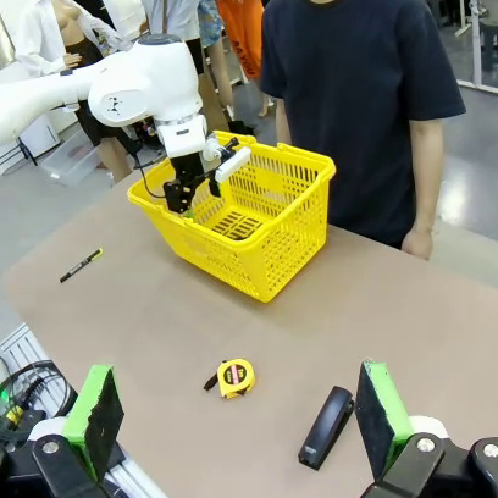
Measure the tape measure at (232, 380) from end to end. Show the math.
Actual span ≈ 6.9 cm
Endpoints: (221, 394), (248, 361)
Span in pixels = √((248 − 221)² + (394 − 361)²) = 43 px
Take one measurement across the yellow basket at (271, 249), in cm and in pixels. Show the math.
Actual span ≈ 27.3 cm
Endpoints: (199, 266), (266, 145)
Span in pixels = √((266 − 199)² + (266 − 145)²) = 138 px
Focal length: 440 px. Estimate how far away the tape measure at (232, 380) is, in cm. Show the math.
Depth = focal length × actual span / span in pixels = 440 × 6.9 / 43 = 70.6 cm
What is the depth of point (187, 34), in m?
2.08
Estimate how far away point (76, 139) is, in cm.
396.0
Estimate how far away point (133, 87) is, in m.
0.64
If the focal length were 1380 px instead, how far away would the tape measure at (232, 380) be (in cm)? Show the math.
Depth = focal length × actual span / span in pixels = 1380 × 6.9 / 43 = 221.4 cm
